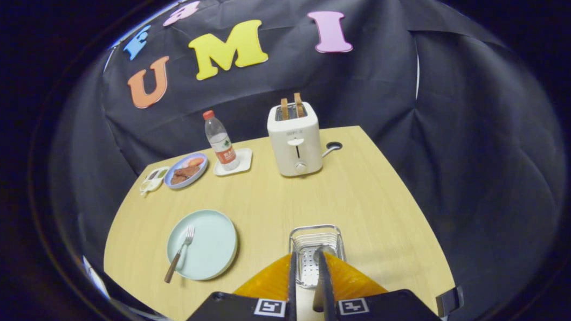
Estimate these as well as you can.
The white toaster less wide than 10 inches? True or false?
True.
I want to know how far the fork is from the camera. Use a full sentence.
Along the camera's viewing axis, the fork is 13.8 inches out.
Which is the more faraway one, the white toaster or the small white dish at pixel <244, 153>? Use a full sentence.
Comparing how far the white toaster and the small white dish at pixel <244, 153> are from the camera, the farther is the small white dish.
